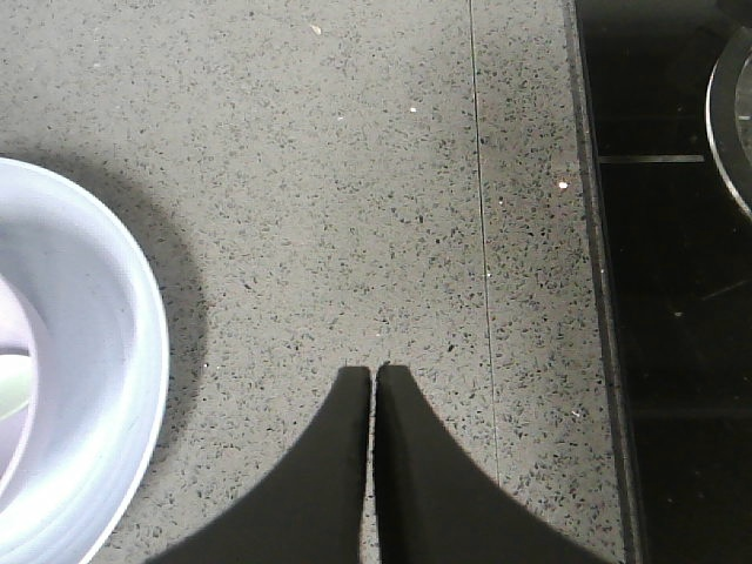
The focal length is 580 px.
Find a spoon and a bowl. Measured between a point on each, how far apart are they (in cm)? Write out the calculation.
Spoon: pixel (17, 367), depth ~ 27.6 cm
Bowl: pixel (68, 255), depth ~ 29.5 cm
Gap in the image plane ~ 5.5 cm
Depth gap = 29.5 - 27.6 = 1.9 cm
Total distance = sqrt(gap in the image plane**2 + depth gap**2) = sqrt(5.5**2 + 1.9**2) = 5.8 cm
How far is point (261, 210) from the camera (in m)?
0.31
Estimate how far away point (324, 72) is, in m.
0.34
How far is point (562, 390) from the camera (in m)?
0.28
